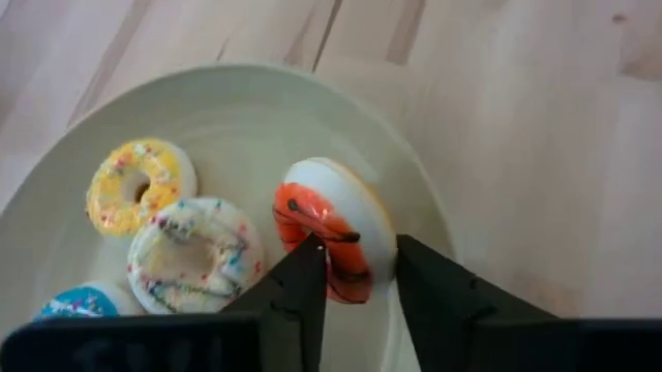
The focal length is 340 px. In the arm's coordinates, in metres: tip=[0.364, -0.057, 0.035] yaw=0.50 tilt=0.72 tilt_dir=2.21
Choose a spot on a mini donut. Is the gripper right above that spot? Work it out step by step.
Mini donut: at (333, 240)
Spot straight below the gripper: (364, 247)
Error right in the image ~ -0.007 m
Error up in the image ~ -0.001 m
Image right, in the arm's axes = (cos(yaw), sin(yaw)) = (cos(0.50), sin(0.50)) = (0.878, 0.479)
Image up, in the arm's axes = (-sin(yaw), cos(yaw)) = (-0.479, 0.878)
Move = error right * image right + error up * image up = -0.007 * (0.878, 0.479) + (-0.001) * (-0.479, 0.878) = (-0.006, -0.004) m
Goal = tip + move = (0.364, -0.057) + (-0.006, -0.004) = (0.358, -0.061) m
Distance to move = sqrt((-0.006)**2 + (-0.004)**2) = 0.007 m
Lined up (within 0.02 m)? 0.007 < 0.02, so yes
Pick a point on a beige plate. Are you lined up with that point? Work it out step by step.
Beige plate: at (249, 103)
Spot straight below the gripper: (364, 247)
Error right in the image ~ -0.053 m
Error up in the image ~ 0.074 m
Image right, in the arm's axes = (cos(yaw), sin(yaw)) = (cos(0.50), sin(0.50)) = (0.878, 0.479)
Image up, in the arm's axes = (-sin(yaw), cos(yaw)) = (-0.479, 0.878)
Move = error right * image right + error up * image up = -0.053 * (0.878, 0.479) + 0.074 * (-0.479, 0.878) = (-0.082, 0.040) m
Goal = tip + move = (0.364, -0.057) + (-0.082, 0.040) = (0.282, -0.017) m
Distance to move = sqrt((-0.082)**2 + 0.040**2) = 0.091 m
Lined up (within 0.02 m)? 0.091 >= 0.02, so no
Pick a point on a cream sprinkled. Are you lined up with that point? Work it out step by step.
Cream sprinkled: at (194, 253)
Spot straight below the gripper: (364, 247)
Error right in the image ~ -0.060 m
Error up in the image ~ 0.000 m
Image right, in the arm's axes = (cos(yaw), sin(yaw)) = (cos(0.50), sin(0.50)) = (0.878, 0.479)
Image up, in the arm's axes = (-sin(yaw), cos(yaw)) = (-0.479, 0.878)
Move = error right * image right + error up * image up = -0.060 * (0.878, 0.479) + 0.000 * (-0.479, 0.878) = (-0.053, -0.029) m
Goal = tip + move = (0.364, -0.057) + (-0.053, -0.029) = (0.311, -0.086) m
Distance to move = sqrt((-0.053)**2 + (-0.029)**2) = 0.060 m
Lined up (within 0.02 m)? 0.060 >= 0.02, so no
